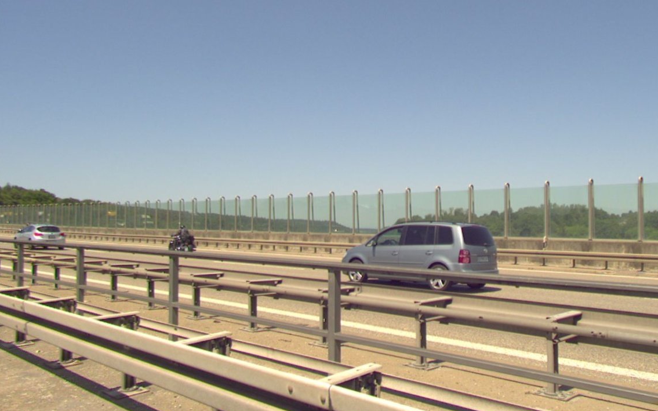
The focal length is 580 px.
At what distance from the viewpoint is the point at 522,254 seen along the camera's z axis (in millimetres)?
11653

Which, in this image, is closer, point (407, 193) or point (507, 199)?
point (507, 199)

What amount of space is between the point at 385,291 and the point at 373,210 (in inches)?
726

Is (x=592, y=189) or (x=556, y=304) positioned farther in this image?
(x=592, y=189)

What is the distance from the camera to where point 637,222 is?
21667 mm

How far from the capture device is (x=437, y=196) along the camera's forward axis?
2893 centimetres

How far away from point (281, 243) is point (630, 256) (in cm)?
2264

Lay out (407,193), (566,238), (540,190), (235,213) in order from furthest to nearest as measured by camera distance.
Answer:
(235,213) → (407,193) → (540,190) → (566,238)

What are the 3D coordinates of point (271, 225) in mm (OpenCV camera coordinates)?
(-3784, 1314, 39423)

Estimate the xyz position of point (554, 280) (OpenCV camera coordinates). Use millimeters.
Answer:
(4468, 1443, 11071)

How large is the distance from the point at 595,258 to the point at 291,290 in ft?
23.1

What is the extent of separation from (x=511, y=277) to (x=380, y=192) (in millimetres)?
20296

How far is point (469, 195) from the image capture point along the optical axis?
27571mm

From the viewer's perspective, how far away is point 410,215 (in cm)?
3044

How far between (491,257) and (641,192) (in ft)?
42.3

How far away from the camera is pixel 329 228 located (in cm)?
3465

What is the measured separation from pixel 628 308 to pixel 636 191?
12.8m

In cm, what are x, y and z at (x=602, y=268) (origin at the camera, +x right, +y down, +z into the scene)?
(566, 128, 1149)

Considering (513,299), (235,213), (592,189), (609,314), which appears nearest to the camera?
(609,314)

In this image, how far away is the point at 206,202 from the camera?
45.2 metres

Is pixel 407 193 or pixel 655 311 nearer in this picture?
pixel 655 311

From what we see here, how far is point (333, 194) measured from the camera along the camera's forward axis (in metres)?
35.0

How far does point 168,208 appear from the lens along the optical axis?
163 ft
